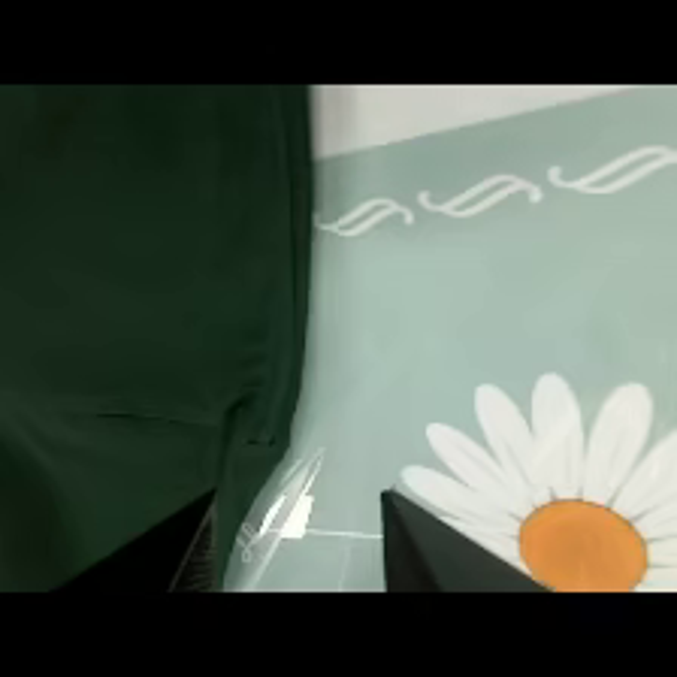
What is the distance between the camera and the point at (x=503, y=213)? approx. 0.206 m
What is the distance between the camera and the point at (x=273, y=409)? approx. 0.273 m
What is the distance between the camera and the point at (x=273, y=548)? approx. 0.310 m
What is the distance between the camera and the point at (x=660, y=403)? approx. 0.210 m
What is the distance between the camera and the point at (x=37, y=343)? approx. 0.315 m
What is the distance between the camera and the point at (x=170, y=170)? approx. 0.246 m
